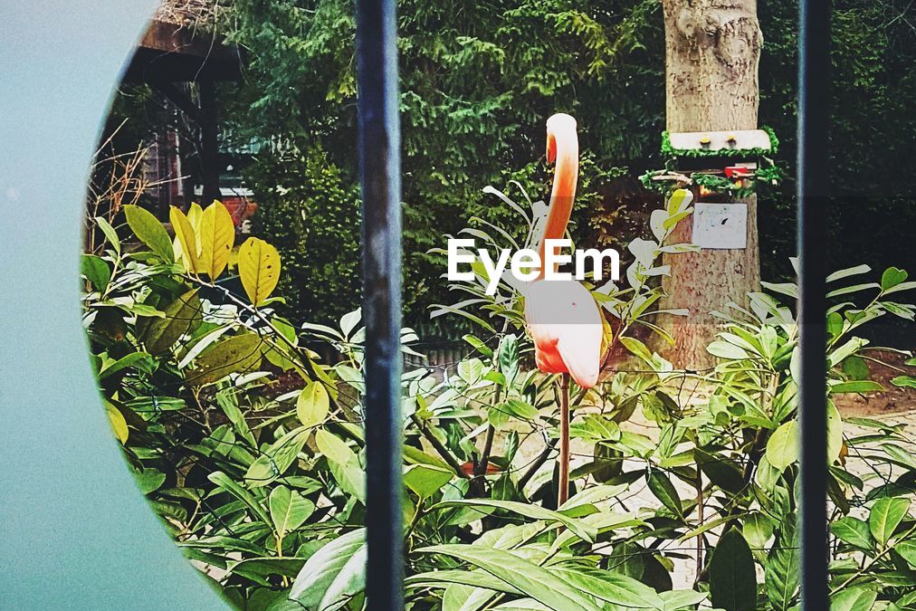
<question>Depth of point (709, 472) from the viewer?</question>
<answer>10.3 feet</answer>
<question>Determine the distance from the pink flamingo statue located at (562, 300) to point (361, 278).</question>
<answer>1.4 feet</answer>
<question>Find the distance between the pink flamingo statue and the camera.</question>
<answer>10.1 feet</answer>
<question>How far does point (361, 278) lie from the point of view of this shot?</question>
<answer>10.1 feet</answer>
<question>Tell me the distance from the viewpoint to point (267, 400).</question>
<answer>10.2 feet</answer>
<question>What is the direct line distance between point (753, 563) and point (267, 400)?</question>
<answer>3.7 feet</answer>
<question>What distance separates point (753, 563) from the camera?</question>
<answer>10.2 feet</answer>
